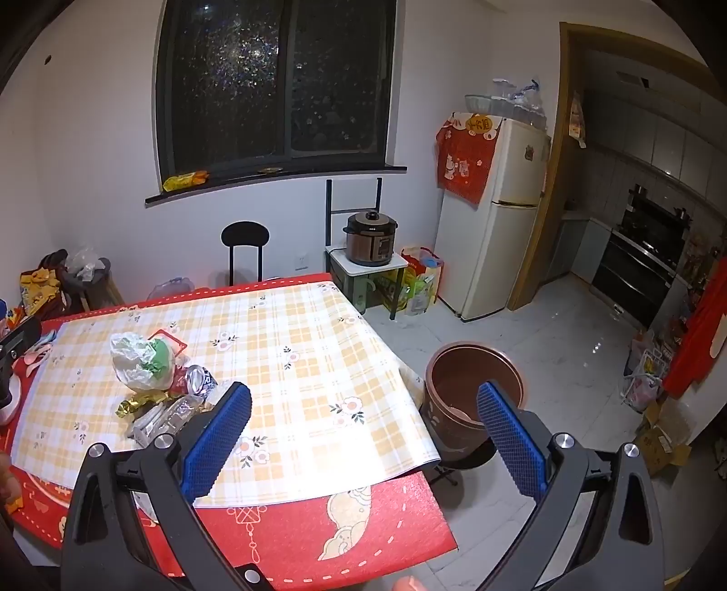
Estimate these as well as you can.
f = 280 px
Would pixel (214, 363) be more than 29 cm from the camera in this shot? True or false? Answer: true
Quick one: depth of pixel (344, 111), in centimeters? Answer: approx. 146 cm
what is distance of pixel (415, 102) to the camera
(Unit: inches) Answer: approx. 57 in
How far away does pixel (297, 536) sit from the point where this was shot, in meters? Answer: approx. 0.30 m
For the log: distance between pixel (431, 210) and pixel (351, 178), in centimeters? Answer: approx. 72 cm
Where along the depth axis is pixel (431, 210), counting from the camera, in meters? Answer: approx. 1.99 m
